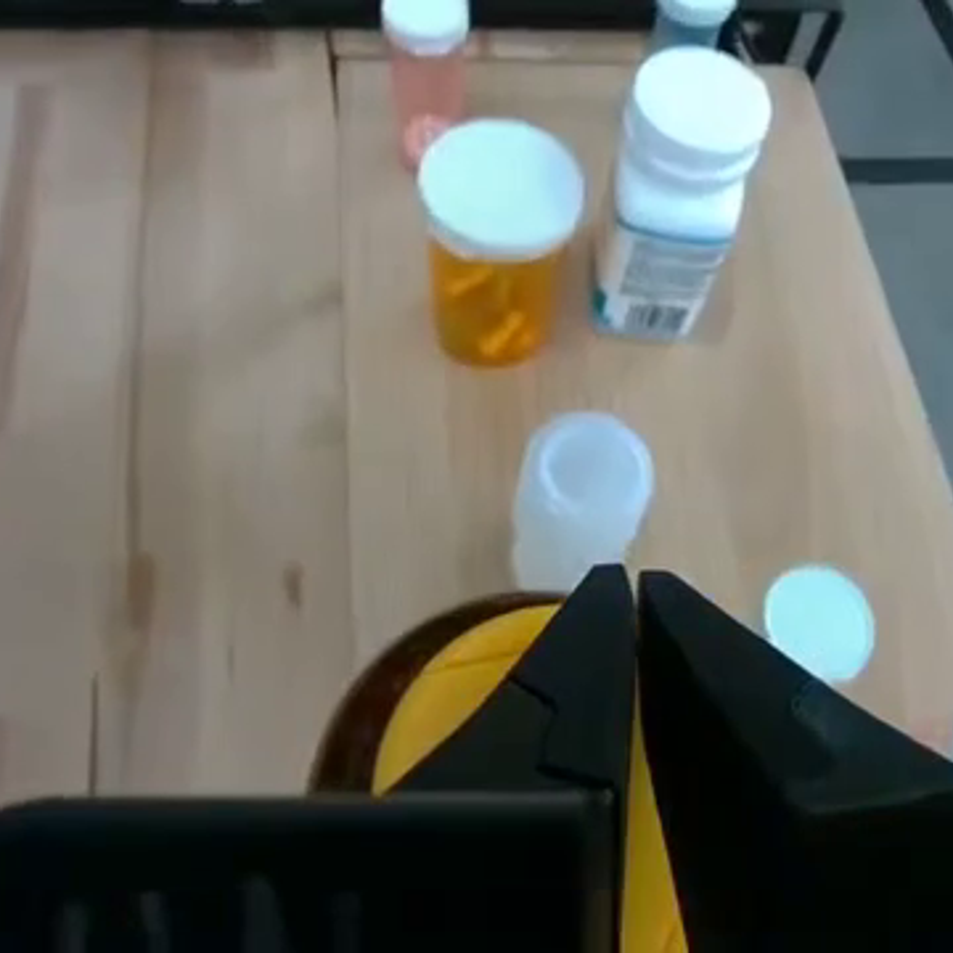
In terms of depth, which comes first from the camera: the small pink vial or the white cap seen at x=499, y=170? white cap
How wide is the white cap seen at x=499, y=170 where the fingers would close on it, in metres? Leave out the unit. 0.045
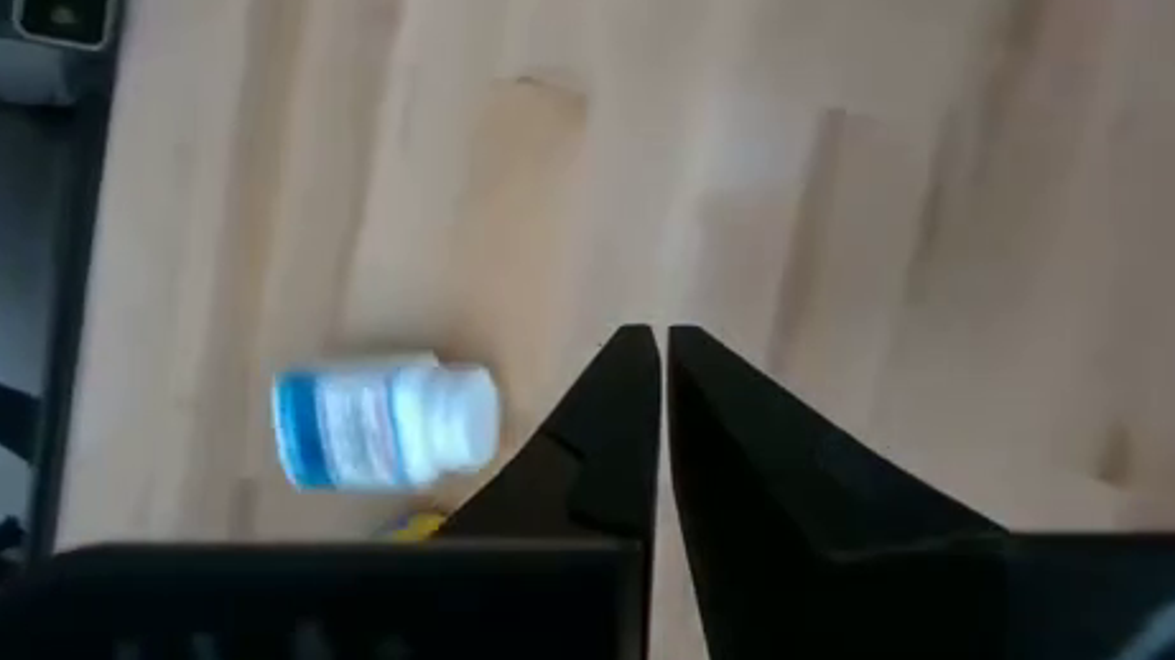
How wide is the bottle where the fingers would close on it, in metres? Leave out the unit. 0.051
